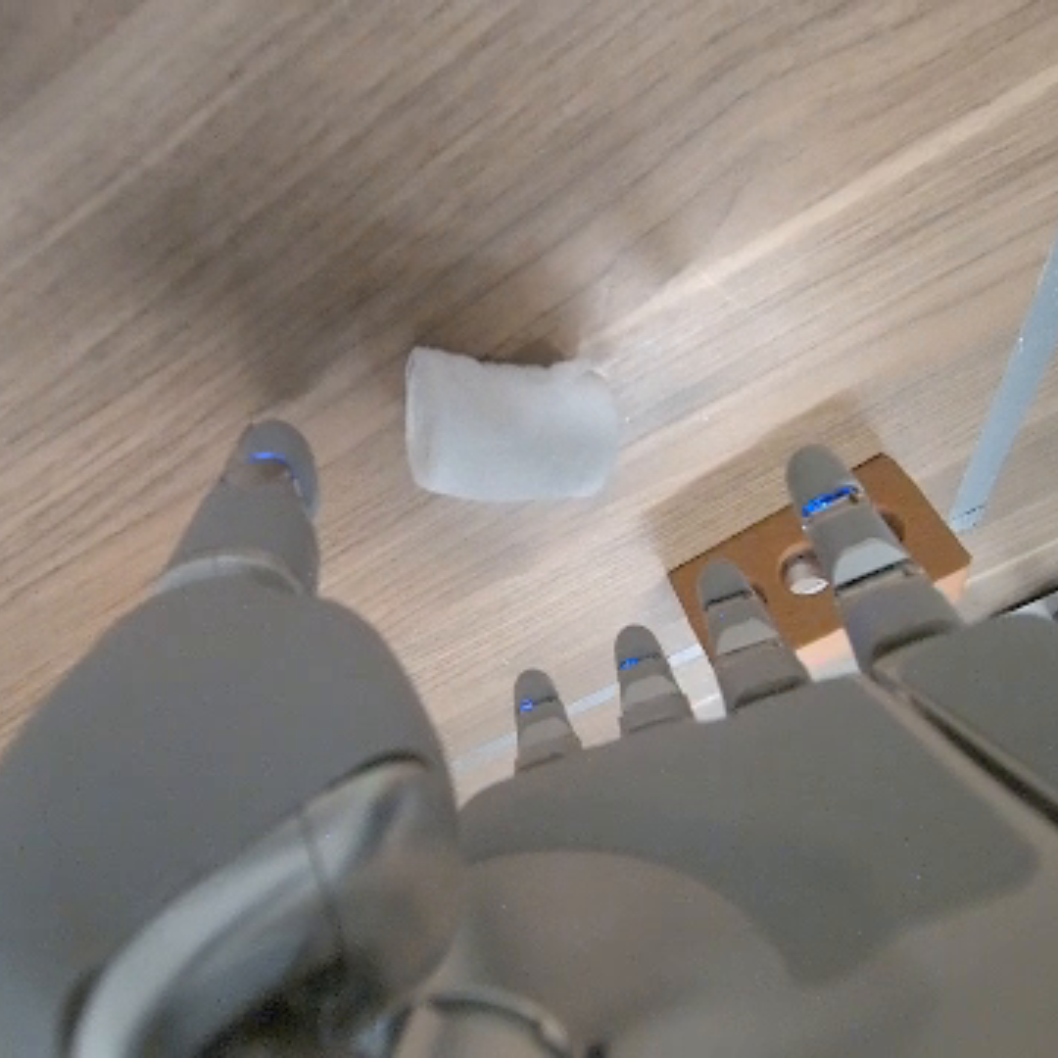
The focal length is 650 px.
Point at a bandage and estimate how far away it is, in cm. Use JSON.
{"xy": [512, 427], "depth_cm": 15.9}
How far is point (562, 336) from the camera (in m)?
0.18
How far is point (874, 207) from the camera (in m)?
0.17
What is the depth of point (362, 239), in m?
0.14
